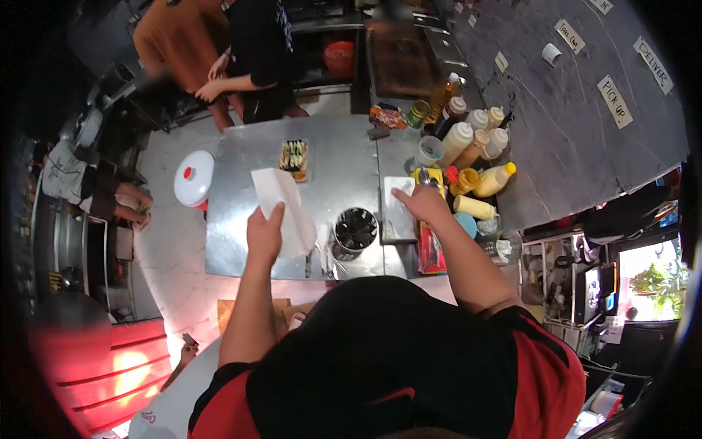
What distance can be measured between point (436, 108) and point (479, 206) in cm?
39.5

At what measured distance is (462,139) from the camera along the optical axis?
24.45 inches

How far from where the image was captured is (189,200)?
736 mm

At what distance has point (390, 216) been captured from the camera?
26.63 inches

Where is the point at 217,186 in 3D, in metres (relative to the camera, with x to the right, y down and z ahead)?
(-0.568, -0.154, 0.728)

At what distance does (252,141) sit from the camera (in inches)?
29.13

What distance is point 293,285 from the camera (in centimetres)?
135.9

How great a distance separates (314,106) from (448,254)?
1.52 m

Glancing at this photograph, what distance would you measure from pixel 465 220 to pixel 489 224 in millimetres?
187

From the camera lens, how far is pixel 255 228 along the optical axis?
41.1 centimetres

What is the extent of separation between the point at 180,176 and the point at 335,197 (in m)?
0.67

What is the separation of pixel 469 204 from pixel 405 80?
581mm

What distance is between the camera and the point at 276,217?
435 mm

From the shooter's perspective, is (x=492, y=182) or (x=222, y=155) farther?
(x=222, y=155)

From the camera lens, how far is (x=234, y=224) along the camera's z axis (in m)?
0.72

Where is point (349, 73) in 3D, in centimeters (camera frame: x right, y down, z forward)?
(-9.9, -107.1, 130.9)

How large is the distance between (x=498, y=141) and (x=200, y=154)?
1.12 meters

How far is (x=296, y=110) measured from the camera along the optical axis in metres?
1.07

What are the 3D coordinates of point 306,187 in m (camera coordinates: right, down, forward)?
(-0.205, -0.141, 0.783)
